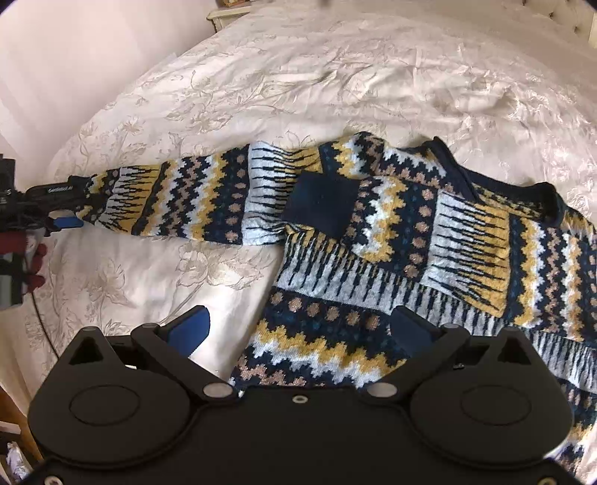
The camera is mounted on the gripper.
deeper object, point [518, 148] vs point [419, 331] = Point [518, 148].
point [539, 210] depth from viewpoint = 23.7 cm.
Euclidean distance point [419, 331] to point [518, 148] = 35.5 cm.
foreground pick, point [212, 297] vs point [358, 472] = Point [358, 472].
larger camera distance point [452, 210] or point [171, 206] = Point [171, 206].
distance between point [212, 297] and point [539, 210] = 37.1 cm.
